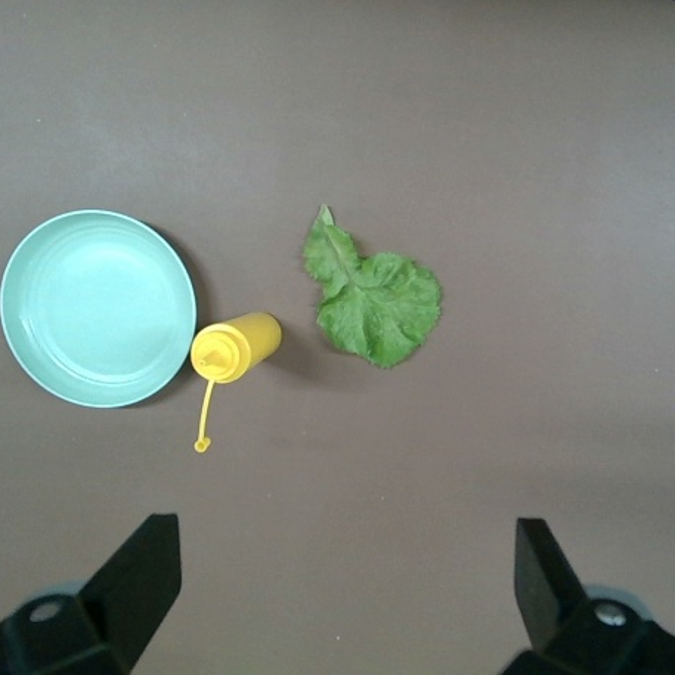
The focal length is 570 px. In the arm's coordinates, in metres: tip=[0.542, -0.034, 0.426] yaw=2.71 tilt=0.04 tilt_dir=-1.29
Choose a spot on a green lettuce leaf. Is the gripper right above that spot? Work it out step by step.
Green lettuce leaf: at (378, 309)
Going straight down, the gripper lands at: (387, 347)
Gap right in the picture ~ -0.009 m
Gap up in the picture ~ 0.038 m
Picture right, in the arm's axes = (cos(yaw), sin(yaw)) = (cos(2.71), sin(2.71)) = (-0.908, 0.418)
Picture up, in the arm's axes = (-sin(yaw), cos(yaw)) = (-0.418, -0.908)
Move = gap right * picture right + gap up * picture up = -0.009 * (-0.908, 0.418) + 0.038 * (-0.418, -0.908) = (-0.008, -0.038) m
New position = tip + move = (0.542, -0.034) + (-0.008, -0.038) = (0.534, -0.072) m
Length of the move = sqrt((-0.008)**2 + (-0.038)**2) = 0.039 m
Lined up (within 0.02 m)? 0.039 >= 0.02, so no
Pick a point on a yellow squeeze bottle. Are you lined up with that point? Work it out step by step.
Yellow squeeze bottle: at (234, 346)
Going straight down, the gripper lands at: (387, 347)
Gap right in the picture ~ -0.115 m
Gap up in the picture ~ 0.020 m
Picture right, in the arm's axes = (cos(yaw), sin(yaw)) = (cos(2.71), sin(2.71)) = (-0.908, 0.418)
Picture up, in the arm's axes = (-sin(yaw), cos(yaw)) = (-0.418, -0.908)
Move = gap right * picture right + gap up * picture up = -0.115 * (-0.908, 0.418) + 0.020 * (-0.418, -0.908) = (0.096, -0.066) m
New position = tip + move = (0.542, -0.034) + (0.096, -0.066) = (0.638, -0.100) m
Length of the move = sqrt(0.096**2 + (-0.066)**2) = 0.116 m
Lined up (within 0.02 m)? 0.116 >= 0.02, so no
